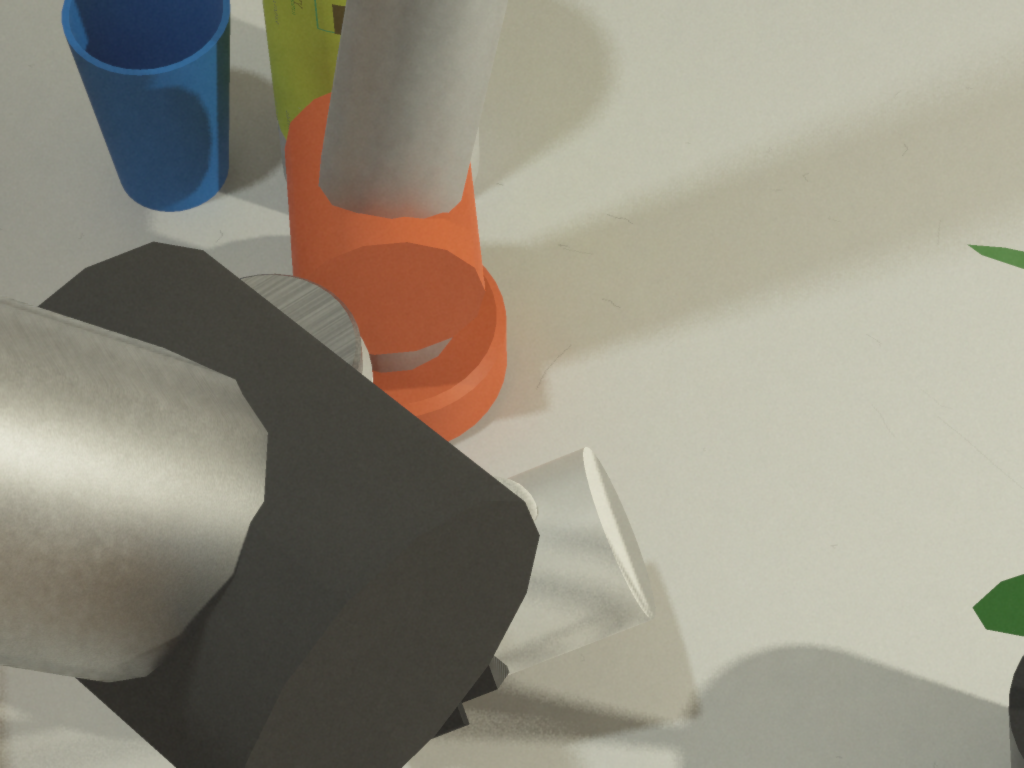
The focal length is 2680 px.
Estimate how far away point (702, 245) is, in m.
1.172
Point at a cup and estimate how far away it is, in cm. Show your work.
Position in the image: (161, 106)
Opposite edges: (92, 106), (228, 106)
Size in pixels = 228 - 92 = 136 px
True size: about 5.8 cm
Distance = focal length * true size / size in pixels = 2680 * 5.8 / 136 = 114.3 cm
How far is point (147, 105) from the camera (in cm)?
111.1
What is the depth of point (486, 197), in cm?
118.7
